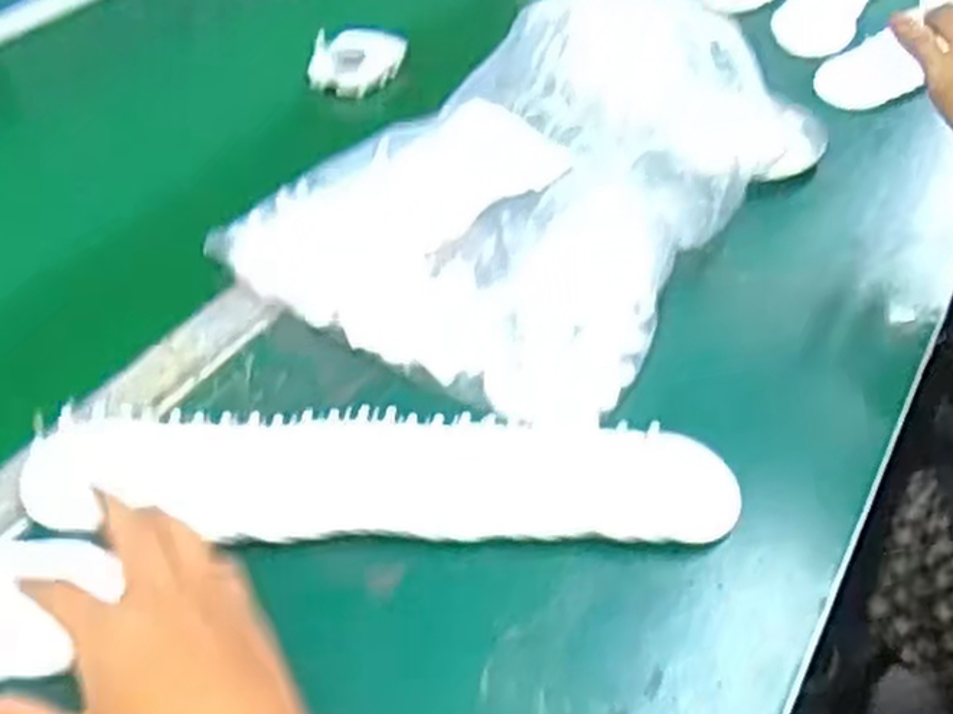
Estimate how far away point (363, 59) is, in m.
0.868
